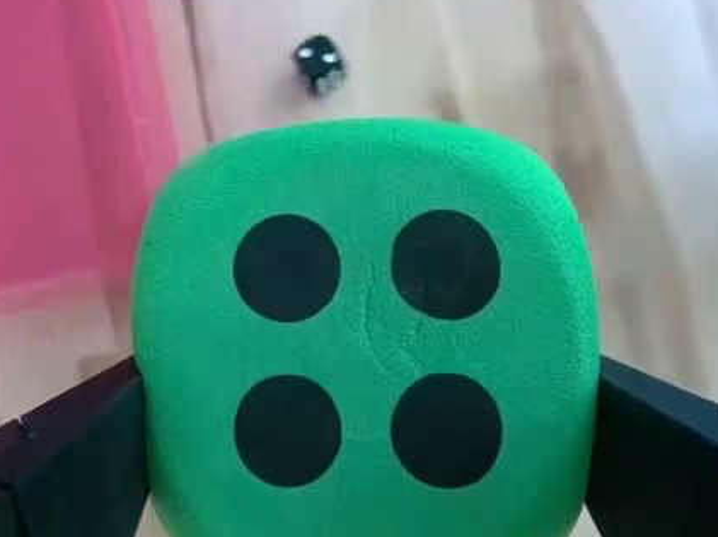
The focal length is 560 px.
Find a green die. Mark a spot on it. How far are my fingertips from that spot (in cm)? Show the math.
Where the fingertips would meet: pixel (369, 378), depth ≈ 10.9 cm
Green die: pixel (365, 321), depth ≈ 8.5 cm
Forward = object depth - fingertip depth = 8.5 - 10.9 = -2.4 cm
Right of the fingertips ≈ -0.3 cm
Down from the fingertips ≈ -1.3 cm
Straight-line distance = √(forward² + right² + down²) = √((-2.4)² + (-0.3)² + (-1.3)²) = 2.7 cm
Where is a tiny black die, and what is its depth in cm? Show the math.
Location: (321, 65)
Opposite edges: (307, 40), (333, 88)
Size in pixels = √((333 - 307)² + (88 - 40)²) = 55 px
Actual size ≈ 1.7 cm
Depth = focal length × actual size / size in pixels = 560 × 1.7 / 55 = 17.3 cm
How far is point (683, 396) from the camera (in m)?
0.081
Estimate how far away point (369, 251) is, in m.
0.086
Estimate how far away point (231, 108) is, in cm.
19.5
